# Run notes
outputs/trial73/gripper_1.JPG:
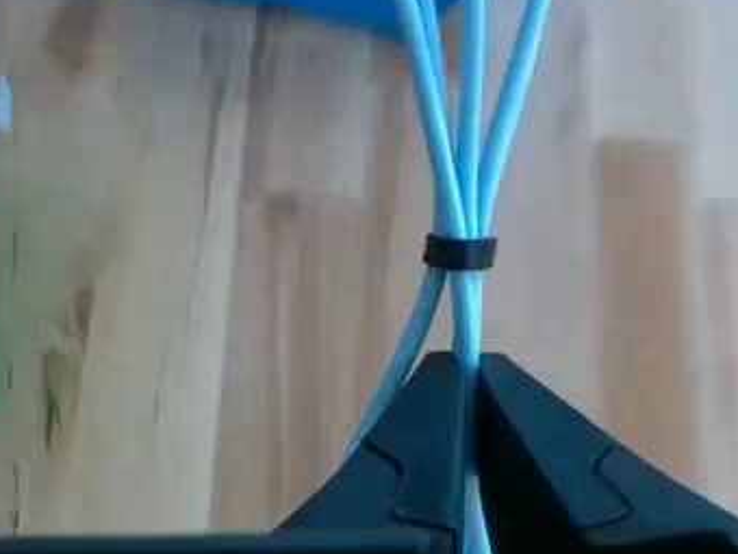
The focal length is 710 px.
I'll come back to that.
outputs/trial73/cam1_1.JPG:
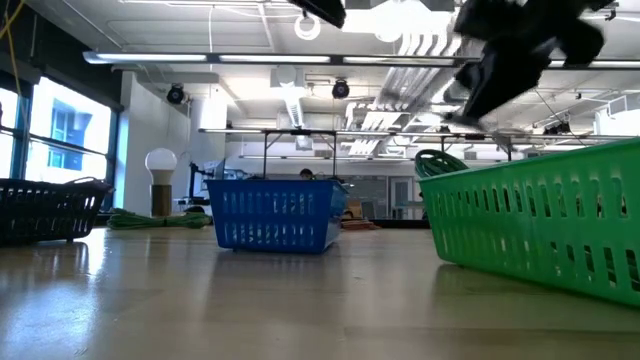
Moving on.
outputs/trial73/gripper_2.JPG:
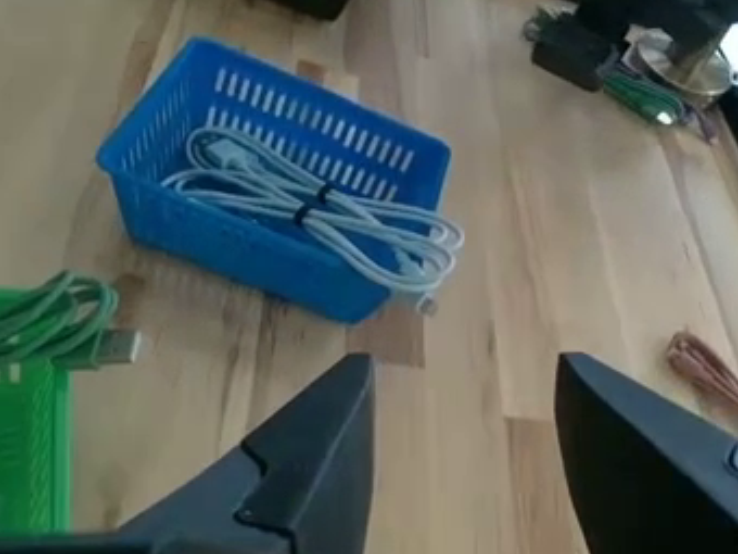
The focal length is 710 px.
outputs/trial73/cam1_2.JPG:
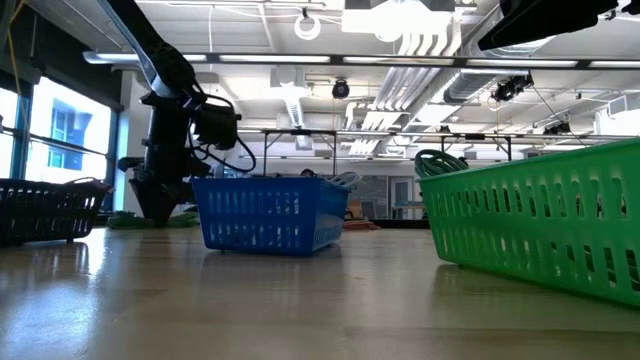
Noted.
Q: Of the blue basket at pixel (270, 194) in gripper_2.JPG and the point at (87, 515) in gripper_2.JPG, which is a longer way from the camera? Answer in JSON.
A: {"value": "blue basket at pixel (270, 194) in gripper_2.JPG"}
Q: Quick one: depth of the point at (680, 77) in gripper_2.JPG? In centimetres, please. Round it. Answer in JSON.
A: {"value_cm": 63}
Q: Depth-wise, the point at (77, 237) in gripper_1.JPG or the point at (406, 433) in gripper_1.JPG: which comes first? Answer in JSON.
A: {"value": "point at (406, 433) in gripper_1.JPG"}
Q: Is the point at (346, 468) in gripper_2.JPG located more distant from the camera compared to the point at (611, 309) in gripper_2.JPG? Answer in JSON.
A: {"value": false}
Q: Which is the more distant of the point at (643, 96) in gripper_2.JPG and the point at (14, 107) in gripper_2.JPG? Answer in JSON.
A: {"value": "point at (643, 96) in gripper_2.JPG"}
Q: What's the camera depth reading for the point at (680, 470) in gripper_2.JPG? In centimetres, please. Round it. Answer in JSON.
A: {"value_cm": 7}
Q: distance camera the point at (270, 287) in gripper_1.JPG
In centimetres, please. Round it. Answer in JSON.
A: {"value_cm": 25}
